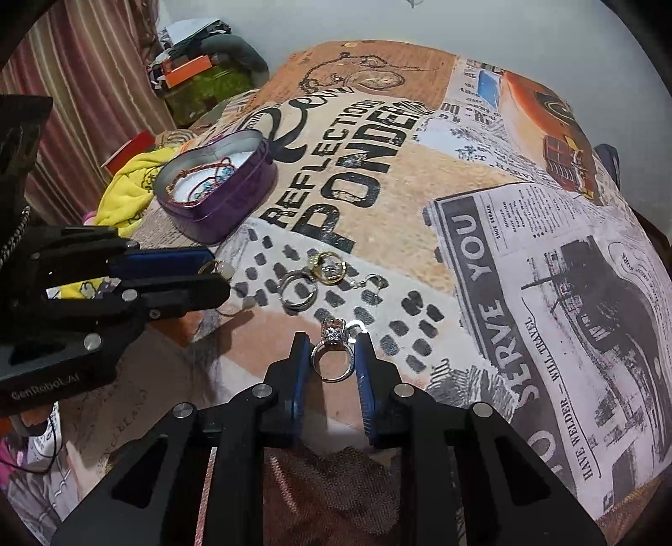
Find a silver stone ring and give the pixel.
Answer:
[333,357]

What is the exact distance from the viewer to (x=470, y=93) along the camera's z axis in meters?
0.358

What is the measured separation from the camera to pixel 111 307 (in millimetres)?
71

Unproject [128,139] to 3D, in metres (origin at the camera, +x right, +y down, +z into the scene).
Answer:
(-1.348, -0.943, 1.178)

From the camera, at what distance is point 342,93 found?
0.288 metres

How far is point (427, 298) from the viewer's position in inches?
5.28

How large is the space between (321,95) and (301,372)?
1.083 feet

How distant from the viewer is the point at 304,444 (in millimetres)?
98

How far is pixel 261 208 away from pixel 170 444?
0.526ft

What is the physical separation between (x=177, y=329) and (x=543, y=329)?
20.9 cm

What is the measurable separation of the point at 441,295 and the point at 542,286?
0.072 m

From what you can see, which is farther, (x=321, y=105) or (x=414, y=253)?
(x=321, y=105)

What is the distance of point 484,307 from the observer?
127 mm

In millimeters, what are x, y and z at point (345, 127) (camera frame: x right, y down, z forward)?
(16, -131, 198)

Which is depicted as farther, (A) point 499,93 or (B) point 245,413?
(A) point 499,93

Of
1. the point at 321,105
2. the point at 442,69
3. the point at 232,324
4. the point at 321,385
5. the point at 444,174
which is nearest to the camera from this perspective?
the point at 321,385

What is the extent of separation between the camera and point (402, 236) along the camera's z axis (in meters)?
0.152

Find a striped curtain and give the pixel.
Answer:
(84,84)

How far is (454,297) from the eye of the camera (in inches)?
5.21
